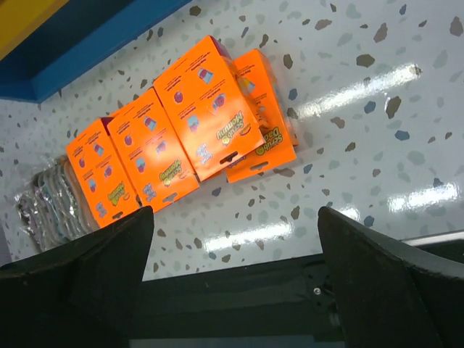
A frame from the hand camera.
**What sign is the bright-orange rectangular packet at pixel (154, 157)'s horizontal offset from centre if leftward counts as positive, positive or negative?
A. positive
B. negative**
A.

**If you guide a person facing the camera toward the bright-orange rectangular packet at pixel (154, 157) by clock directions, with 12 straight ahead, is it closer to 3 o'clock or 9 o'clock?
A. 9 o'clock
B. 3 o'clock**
B.

